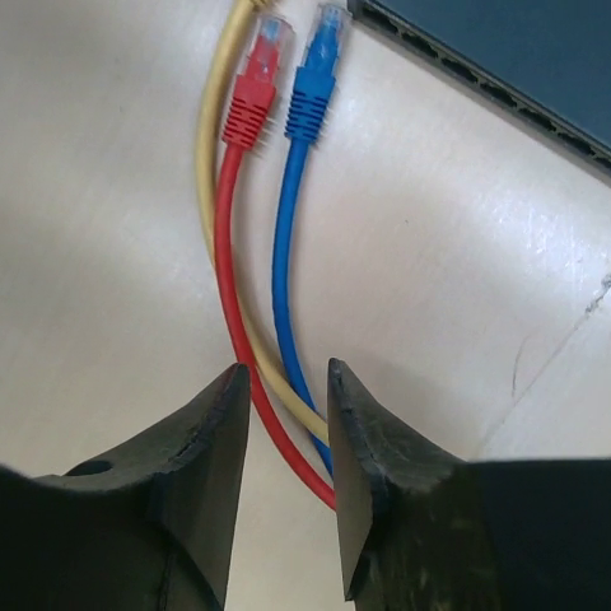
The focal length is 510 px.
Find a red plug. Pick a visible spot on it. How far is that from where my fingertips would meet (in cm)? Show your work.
Where the fingertips would meet: at (287, 374), depth: about 14.9 cm
Red plug: at (253, 96), depth: about 16.7 cm
Forward = object depth - fingertip depth = 16.7 - 14.9 = 1.8 cm
Right of the fingertips: about -1.2 cm
Down from the fingertips: about -9.0 cm
Distance = sqrt(forward^2 + right^2 + down^2) = sqrt(1.8^2 + (-1.2)^2 + (-9.0)^2) = 9.3 cm
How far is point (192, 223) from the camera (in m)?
0.188
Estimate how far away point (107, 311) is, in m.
0.199
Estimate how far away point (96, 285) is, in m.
0.197
